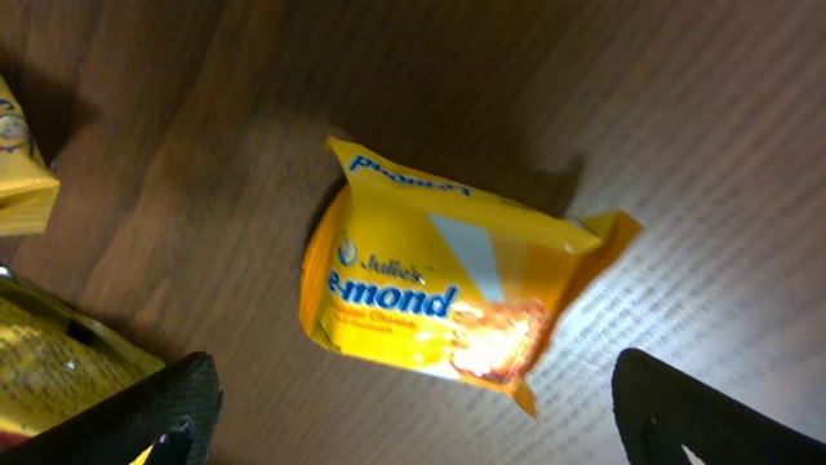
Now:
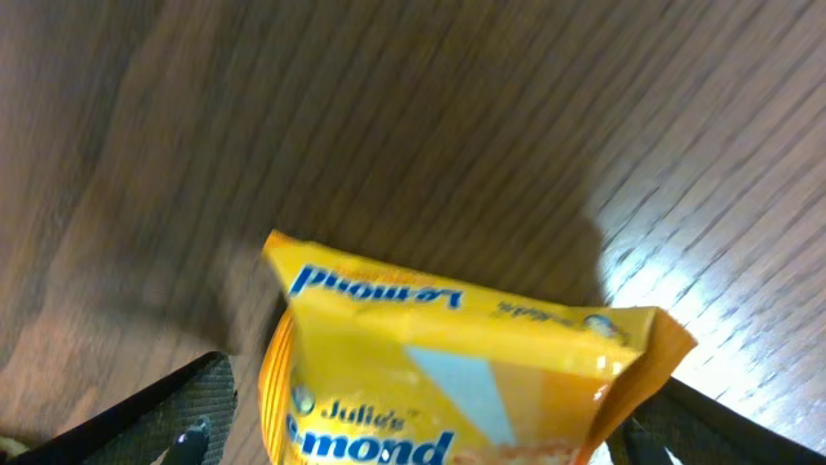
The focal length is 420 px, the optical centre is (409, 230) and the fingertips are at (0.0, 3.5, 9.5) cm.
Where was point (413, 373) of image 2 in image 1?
[433, 235]
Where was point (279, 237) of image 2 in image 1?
[334, 138]
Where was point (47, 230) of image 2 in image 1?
[147, 141]
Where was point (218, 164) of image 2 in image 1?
[285, 89]
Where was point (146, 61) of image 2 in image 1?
[237, 6]
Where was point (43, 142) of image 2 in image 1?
[152, 72]
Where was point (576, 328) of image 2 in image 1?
[556, 218]
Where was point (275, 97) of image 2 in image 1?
[332, 37]
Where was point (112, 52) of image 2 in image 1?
[211, 3]
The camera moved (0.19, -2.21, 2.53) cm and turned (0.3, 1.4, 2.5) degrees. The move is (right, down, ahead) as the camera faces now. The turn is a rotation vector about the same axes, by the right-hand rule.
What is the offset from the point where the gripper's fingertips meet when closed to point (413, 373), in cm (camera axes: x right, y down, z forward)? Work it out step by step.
Same point in image 1: (433, 235)
Lens distortion: small
Corrected for the turn = (433, 235) rotated by (-0.3, -1.4, -2.5) degrees = (423, 236)
Disparity in y = 236 - 373 = -137 px
Pixels from centre = 236 - 230 = 6 px
Depth = (focal length * move down - pixels from centre * move ahead) / disparity = (420 * (-2.21) - 6 * 2.53) / (-137) = (-928.2 - 15.18) / (-137) = -943.38 / (-137) = 6.9 cm
Right of the camera = (x - centre x) * depth / focal length = (413 - 409) * 6.9 / 420 = 0.1 cm
Down from the camera = (y - centre y) * depth / focal length = (373 - 230) * 6.9 / 420 = 2.3 cm
From the fingertips = (right, down, depth) - fingertips = (0.1, 2.3, 6.9) - (0.0, 3.5, 9.5) = (0.1, -1.2, -2.6) cm
Between the fingers? no
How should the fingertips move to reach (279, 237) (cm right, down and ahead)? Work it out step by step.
Same point in image 1: (334, 138)
Lens distortion: small
Corrected for the turn = (334, 138) rotated by (-0.3, -1.4, -2.5) degrees = (320, 143)
Disparity in y = 143 - 237 = -94 px
Pixels from centre = 143 - 230 = -87 px
Depth = (focal length * move down - pixels from centre * move ahead) / disparity = (420 * (-2.21) - (-87) * 2.53) / (-94) = (-928.2 - (-220.11)) / (-94) = -708.09 / (-94) = 7.5 cm
Right of the camera = (x - centre x) * depth / focal length = (279 - 409) * 7.5 / 420 = -2.3 cm
Down from the camera = (y - centre y) * depth / focal length = (237 - 230) * 7.5 / 420 = 0.1 cm
From the fingertips = (right, down, depth) - fingertips = (-2.3, 0.1, 7.5) - (0.0, 3.5, 9.5) = (-2.3, -3.4, -2.0) cm
Between the fingers? no
